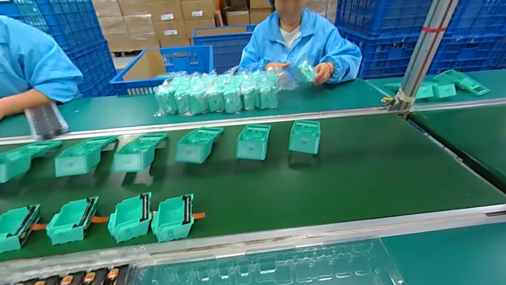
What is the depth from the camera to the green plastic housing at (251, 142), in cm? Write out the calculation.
Edges: (253, 124), (253, 159)
True size across the line of sight ≈ 10.5 cm
Apparent size = 159 - 124 = 35 px
Focal length ≈ 220 px
Depth = focal length · true size / apparent size = 220 · 10.5 / 35 = 66.0 cm
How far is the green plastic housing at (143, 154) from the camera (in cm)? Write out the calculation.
Edges: (113, 169), (167, 136)
True size across the line of sight ≈ 18.0 cm
Apparent size = √((167 - 113)² + (169 - 136)²) = 63 px
Depth = focal length · true size / apparent size = 220 · 18.0 / 63 = 62.9 cm
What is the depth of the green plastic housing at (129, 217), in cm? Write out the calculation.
Edges: (150, 192), (117, 243)
True size across the line of sight ≈ 12.3 cm
Apparent size = √((150 - 117)² + (243 - 192)²) = 61 px
Depth = focal length · true size / apparent size = 220 · 12.3 / 61 = 44.4 cm
